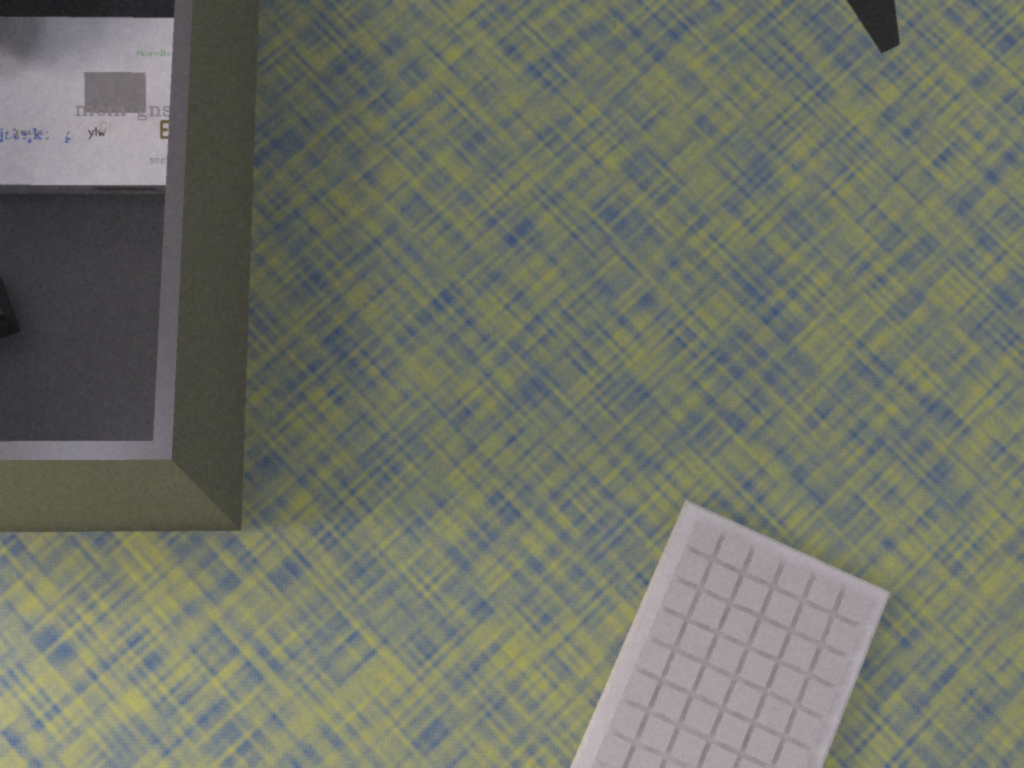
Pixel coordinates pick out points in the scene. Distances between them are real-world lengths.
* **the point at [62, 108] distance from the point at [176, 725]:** 14.2 in.
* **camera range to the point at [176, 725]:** 33.4 in.
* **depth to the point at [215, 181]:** 30.9 in.
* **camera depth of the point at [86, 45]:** 33.7 in.
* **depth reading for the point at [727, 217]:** 36.8 in.
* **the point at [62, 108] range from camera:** 33.8 in.
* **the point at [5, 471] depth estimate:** 27.0 in.
